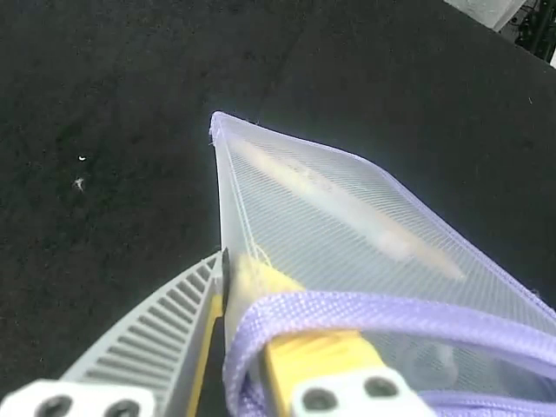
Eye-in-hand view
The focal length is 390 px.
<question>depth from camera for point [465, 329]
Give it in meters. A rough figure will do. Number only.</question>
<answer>0.10</answer>
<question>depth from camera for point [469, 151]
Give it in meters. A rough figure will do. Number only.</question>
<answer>0.31</answer>
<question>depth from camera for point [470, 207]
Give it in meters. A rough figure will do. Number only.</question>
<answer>0.30</answer>
